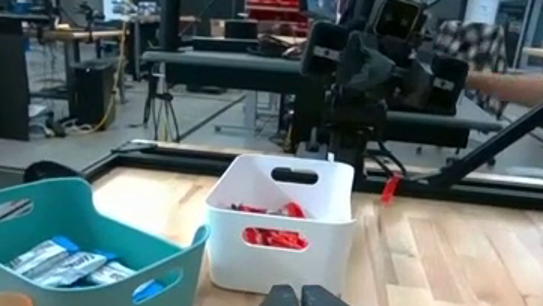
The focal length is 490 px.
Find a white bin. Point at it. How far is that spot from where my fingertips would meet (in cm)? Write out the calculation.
Where the fingertips would meet: pixel (300, 305), depth ≈ 11.0 cm
White bin: pixel (253, 267), depth ≈ 43.6 cm
Forward = object depth - fingertip depth = 43.6 - 11.0 = 32.6 cm
Right of the fingertips ≈ -1.2 cm
Down from the fingertips ≈ 2.3 cm
Total distance = sqrt(forward^2 + right^2 + down^2) = sqrt(32.6^2 + (-1.2)^2 + 2.3^2) = 32.7 cm
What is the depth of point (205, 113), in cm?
476.7
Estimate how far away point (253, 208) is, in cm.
54.9
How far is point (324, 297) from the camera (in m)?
0.097
